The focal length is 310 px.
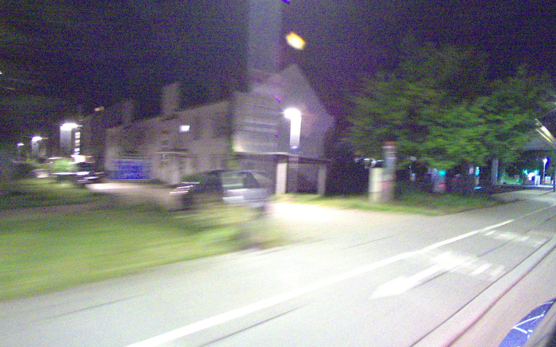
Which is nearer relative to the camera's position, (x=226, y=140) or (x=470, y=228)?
(x=470, y=228)

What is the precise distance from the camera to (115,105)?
47.7 meters

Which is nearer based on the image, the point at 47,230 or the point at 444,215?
the point at 47,230

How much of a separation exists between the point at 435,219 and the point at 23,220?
34.1 feet

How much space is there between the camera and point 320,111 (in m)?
25.1

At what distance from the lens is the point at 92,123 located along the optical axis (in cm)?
4570

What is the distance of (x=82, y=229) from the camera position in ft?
19.9

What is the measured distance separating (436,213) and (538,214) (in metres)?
4.23

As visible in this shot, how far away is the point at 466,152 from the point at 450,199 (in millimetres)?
1960

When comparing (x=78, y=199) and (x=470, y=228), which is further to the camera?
(x=78, y=199)

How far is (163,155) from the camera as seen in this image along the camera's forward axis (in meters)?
27.5

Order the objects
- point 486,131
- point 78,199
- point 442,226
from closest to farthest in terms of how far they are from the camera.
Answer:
point 442,226, point 78,199, point 486,131

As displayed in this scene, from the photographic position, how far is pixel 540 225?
9.16m

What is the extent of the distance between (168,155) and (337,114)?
14412mm

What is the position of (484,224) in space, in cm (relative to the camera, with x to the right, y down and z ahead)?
(568, 135, 872)

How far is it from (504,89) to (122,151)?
115 ft

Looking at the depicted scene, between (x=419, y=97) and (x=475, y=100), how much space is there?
7.16ft

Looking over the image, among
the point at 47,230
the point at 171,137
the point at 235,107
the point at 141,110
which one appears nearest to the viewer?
the point at 47,230

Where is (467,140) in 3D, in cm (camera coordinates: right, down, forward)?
(745, -126, 1248)

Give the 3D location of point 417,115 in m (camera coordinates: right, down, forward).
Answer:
(6.09, -2.44, 13.74)

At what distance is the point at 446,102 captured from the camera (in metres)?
13.8

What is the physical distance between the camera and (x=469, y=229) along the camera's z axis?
25.5ft

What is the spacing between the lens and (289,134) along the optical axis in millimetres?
22798
